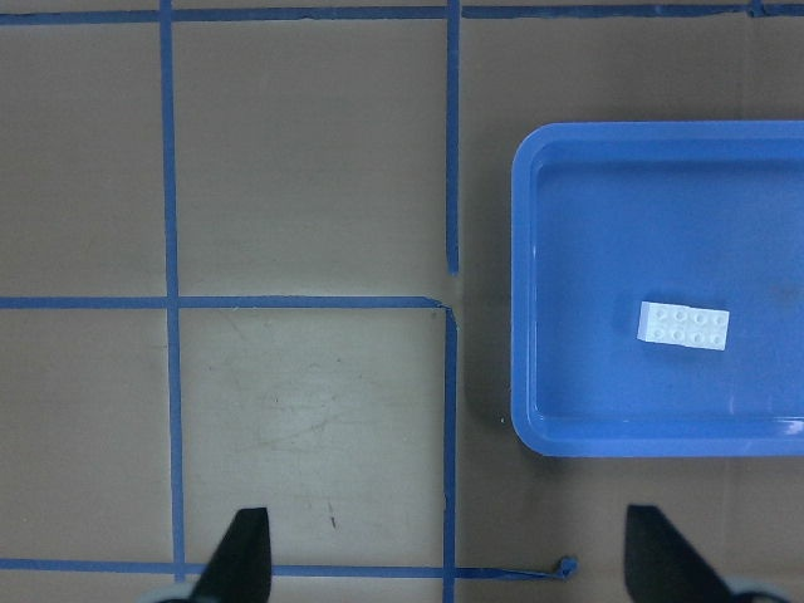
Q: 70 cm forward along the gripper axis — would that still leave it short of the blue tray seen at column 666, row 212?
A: No.
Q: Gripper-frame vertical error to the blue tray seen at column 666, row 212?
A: Up by 9.6 cm.
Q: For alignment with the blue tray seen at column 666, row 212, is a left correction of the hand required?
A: No.
